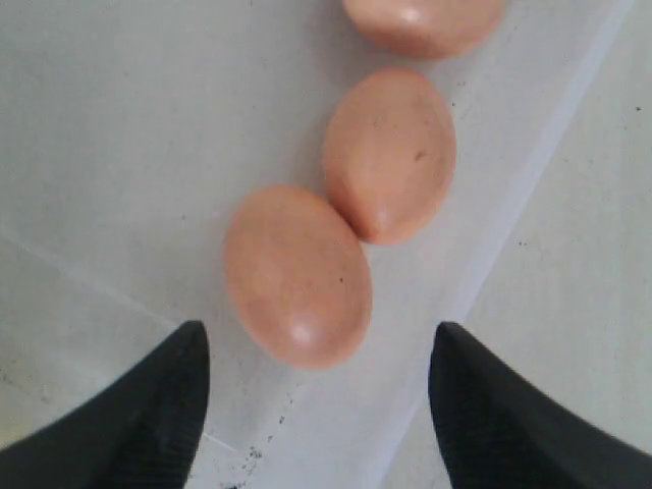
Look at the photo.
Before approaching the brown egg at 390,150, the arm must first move 0.02 meters to the right and 0.04 meters up.
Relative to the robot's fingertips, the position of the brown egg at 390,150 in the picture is higher.
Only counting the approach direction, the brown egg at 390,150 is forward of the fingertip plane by 0.04 meters.
